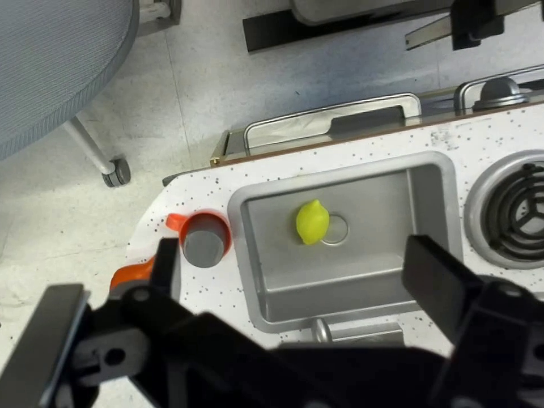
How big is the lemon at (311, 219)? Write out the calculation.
Physical size ≈ 4.9 cm
Opposite edges: (304, 204), (321, 239)
Size in pixels = √((321 - 304)² + (239 - 204)²) = 39 px
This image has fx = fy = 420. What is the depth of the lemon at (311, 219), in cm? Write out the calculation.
Depth = focal length · physical size / size in pixels = 420 · 4.9 / 39 = 52.8 cm
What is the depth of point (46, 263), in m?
1.106
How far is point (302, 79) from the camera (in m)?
0.972
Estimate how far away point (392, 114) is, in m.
0.566
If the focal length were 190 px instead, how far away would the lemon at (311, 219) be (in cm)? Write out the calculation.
Depth = focal length · physical size / size in pixels = 190 · 4.9 / 39 = 23.9 cm
